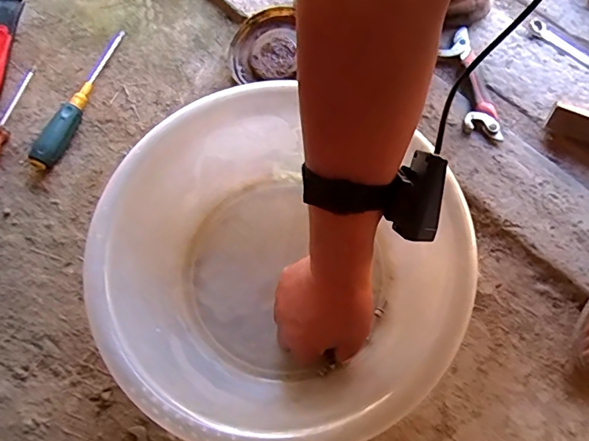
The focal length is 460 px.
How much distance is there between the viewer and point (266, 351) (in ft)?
1.586

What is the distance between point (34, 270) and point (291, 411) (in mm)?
335

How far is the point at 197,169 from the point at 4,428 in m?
0.323

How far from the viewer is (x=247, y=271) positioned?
1.712 ft

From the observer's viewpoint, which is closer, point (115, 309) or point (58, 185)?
point (115, 309)

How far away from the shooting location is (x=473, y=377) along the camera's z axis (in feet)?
1.518

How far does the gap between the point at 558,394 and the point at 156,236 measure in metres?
0.435

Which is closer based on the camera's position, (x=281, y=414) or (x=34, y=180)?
(x=281, y=414)

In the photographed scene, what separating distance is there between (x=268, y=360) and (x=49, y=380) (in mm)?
229

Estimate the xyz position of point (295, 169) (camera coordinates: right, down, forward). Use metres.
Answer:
(0.001, -0.061, 0.552)

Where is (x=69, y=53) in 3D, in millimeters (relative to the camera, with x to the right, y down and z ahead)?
(-309, -231, 646)

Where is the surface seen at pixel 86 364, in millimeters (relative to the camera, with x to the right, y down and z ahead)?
(-218, 152, 491)

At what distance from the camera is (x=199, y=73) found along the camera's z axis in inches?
24.40

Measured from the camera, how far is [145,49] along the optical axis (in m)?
0.638

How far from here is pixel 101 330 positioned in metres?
0.393

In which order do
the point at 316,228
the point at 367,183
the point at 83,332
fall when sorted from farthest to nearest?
the point at 83,332, the point at 316,228, the point at 367,183

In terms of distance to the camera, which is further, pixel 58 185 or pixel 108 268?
pixel 58 185

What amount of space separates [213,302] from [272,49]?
12.83 inches

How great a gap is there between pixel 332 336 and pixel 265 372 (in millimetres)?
113

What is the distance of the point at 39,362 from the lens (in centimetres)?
49.5

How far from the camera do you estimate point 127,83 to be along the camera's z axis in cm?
61.8

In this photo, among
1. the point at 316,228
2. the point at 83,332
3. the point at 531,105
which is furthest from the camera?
the point at 531,105

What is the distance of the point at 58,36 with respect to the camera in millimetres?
658
